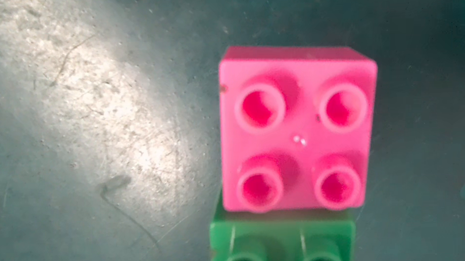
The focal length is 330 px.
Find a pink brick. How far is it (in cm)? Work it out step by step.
Position in the image: (295, 95)
Opposite edges: (221, 129), (371, 129)
Span in the image = 371 - 221 = 150 px
Real span: about 3.1 cm
Distance = focal length * real span / span in the image = 330 * 3.1 / 150 = 6.8 cm
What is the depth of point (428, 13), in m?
0.166
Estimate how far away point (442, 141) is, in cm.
18.7
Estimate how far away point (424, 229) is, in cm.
20.2
